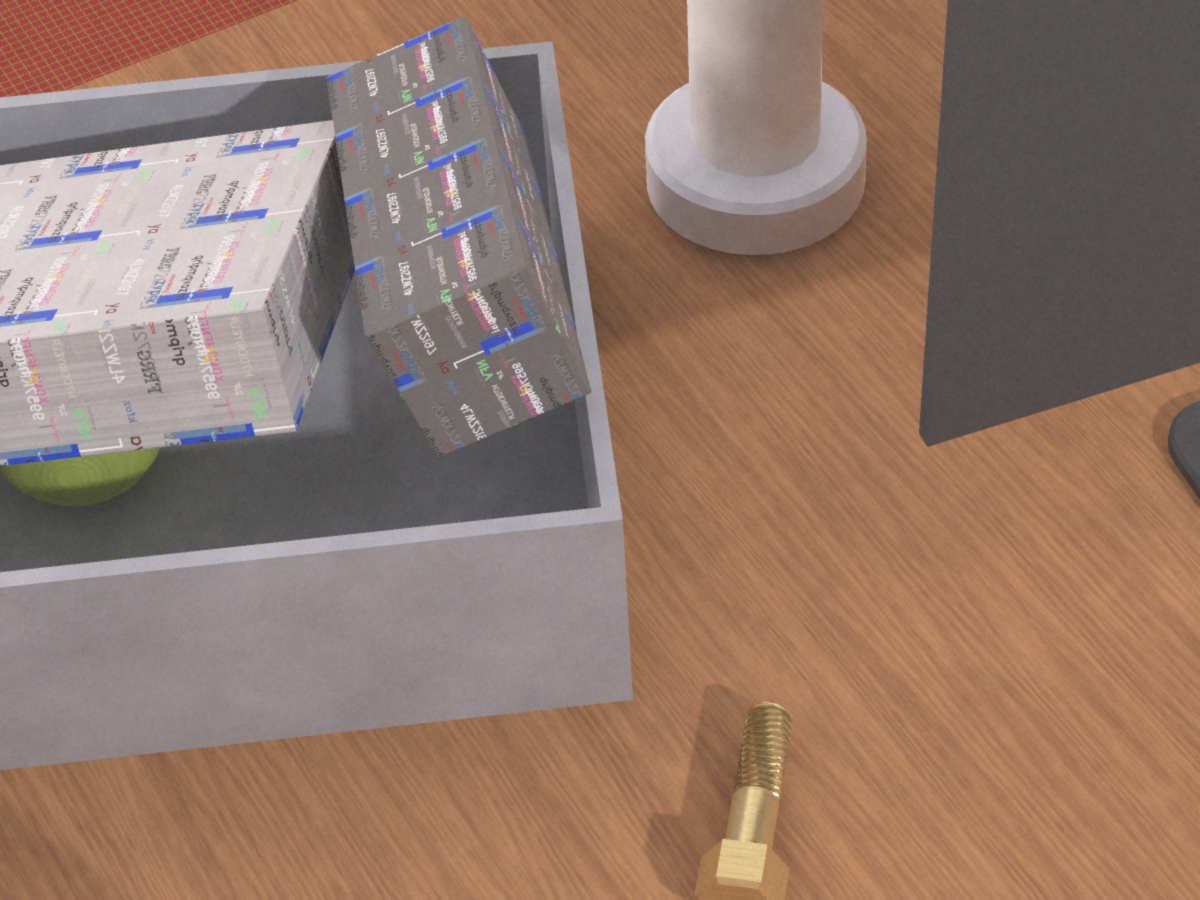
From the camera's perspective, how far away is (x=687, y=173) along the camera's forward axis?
1.342 meters

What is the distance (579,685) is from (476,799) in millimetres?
66

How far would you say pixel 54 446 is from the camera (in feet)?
3.631

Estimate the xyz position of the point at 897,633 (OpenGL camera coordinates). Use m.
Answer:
(0.131, -0.080, -1.189)

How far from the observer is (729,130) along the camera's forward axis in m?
1.320

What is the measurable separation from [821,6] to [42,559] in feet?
1.468

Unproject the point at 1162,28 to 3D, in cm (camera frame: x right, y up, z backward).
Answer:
(19.6, 14.7, -94.4)

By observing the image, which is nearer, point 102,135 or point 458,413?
point 458,413

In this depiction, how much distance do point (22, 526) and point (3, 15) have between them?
137.0 cm

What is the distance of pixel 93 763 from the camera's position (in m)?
1.160

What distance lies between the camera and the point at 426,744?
1.160 meters

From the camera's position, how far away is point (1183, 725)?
1149 millimetres

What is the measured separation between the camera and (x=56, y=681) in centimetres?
112.0

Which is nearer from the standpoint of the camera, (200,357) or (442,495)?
(200,357)

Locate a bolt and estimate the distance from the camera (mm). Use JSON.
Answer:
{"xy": [752, 816], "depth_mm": 1098}

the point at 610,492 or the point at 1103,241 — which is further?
the point at 610,492

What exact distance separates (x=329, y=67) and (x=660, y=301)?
0.651ft

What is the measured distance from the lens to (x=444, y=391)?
42.95 inches
